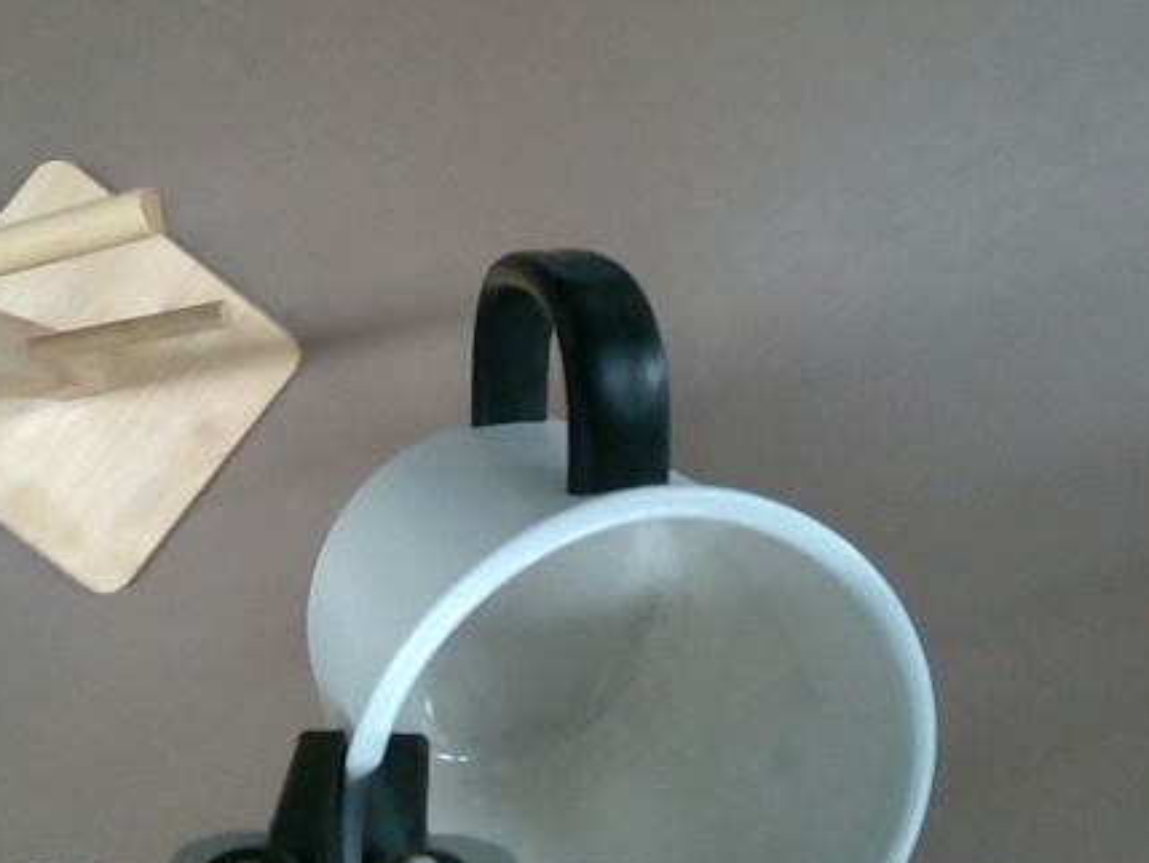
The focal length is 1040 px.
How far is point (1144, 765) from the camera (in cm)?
58.1
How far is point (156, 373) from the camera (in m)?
0.518
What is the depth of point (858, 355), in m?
0.563
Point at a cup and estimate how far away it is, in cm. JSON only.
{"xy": [662, 679], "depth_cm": 22.2}
